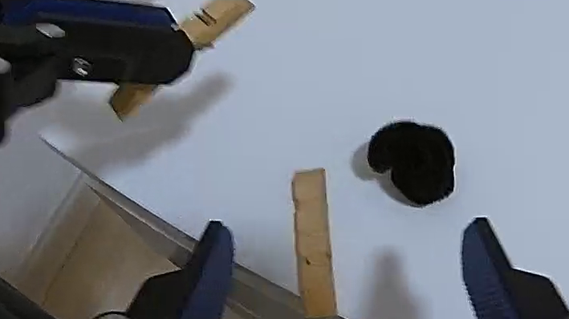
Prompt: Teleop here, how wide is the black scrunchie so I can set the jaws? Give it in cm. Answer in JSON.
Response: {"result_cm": 3.5}

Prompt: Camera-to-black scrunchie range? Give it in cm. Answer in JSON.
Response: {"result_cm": 17.8}

